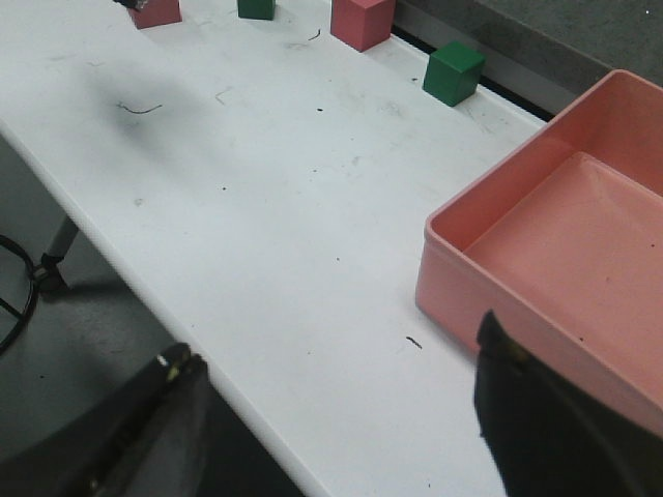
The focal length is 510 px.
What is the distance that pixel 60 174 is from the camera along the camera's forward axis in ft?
1.678

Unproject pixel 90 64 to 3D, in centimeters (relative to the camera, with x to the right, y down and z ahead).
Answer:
(-28.8, -20.8, 62.3)

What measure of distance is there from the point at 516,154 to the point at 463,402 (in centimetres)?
20.6

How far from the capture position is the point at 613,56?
21.02 inches

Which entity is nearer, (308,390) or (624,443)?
(624,443)

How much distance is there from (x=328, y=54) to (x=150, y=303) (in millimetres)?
408

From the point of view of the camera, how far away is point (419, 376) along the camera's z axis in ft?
1.333

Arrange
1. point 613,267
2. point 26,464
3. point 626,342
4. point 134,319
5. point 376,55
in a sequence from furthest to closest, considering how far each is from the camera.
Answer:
point 134,319
point 376,55
point 613,267
point 626,342
point 26,464

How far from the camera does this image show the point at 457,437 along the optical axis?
0.379 metres

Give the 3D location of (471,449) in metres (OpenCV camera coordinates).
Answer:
(0.104, 0.155, 0.374)

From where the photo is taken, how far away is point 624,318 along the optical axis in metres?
0.447

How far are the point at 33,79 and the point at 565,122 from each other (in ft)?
1.905

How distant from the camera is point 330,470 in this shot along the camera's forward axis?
360 millimetres

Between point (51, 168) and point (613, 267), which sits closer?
point (613, 267)

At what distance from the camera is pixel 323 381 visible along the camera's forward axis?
15.73 inches

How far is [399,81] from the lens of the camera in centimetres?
64.4

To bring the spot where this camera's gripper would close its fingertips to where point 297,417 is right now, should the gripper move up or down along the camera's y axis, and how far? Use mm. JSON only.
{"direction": "down", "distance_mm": 103}

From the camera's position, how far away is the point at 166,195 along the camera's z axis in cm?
50.5

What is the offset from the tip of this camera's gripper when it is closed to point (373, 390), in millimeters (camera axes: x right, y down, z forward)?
(32, 88, 280)

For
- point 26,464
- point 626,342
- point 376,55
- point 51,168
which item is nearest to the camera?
point 26,464

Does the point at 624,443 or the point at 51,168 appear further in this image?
the point at 51,168

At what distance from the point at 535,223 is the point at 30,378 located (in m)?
1.094

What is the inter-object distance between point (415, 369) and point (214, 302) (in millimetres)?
176

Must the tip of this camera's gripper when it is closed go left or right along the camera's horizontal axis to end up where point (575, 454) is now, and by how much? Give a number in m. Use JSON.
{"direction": "right", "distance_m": 0.032}

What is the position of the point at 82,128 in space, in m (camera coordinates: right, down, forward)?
(-0.265, -0.116, 0.554)

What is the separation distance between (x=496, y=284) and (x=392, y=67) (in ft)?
1.331

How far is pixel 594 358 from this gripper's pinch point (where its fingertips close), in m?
0.256
